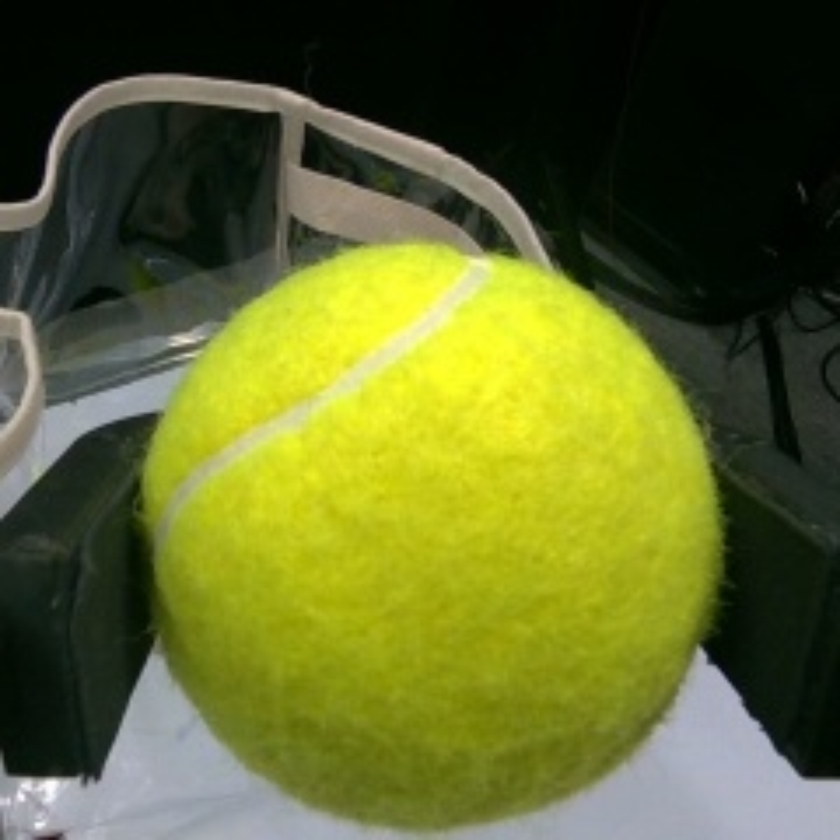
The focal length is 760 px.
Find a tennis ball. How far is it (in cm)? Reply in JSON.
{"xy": [428, 512], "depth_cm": 6.6}
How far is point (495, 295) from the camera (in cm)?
7.4
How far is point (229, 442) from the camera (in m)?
0.072
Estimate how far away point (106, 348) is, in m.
0.448
